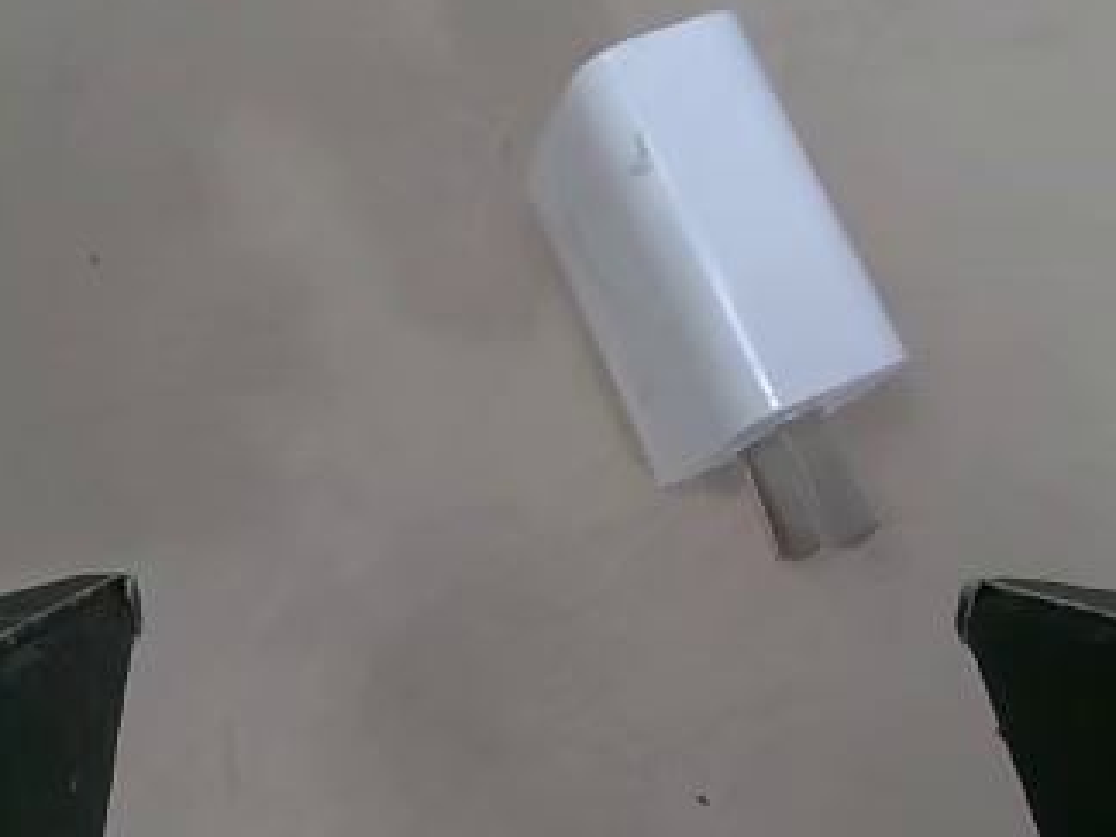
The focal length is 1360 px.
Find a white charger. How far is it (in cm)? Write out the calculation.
Pixel: (725, 291)
Edge pixels: (603, 52), (844, 543)
Size in the image = sqrt((844 - 603)^2 + (543 - 52)^2) = 547 px
Actual size: about 6.3 cm
Distance from the camera = focal length * actual size / size in the image = 1360 * 6.3 / 547 = 15.7 cm
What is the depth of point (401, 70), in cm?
18.8
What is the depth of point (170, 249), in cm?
17.8
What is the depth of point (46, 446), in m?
0.17
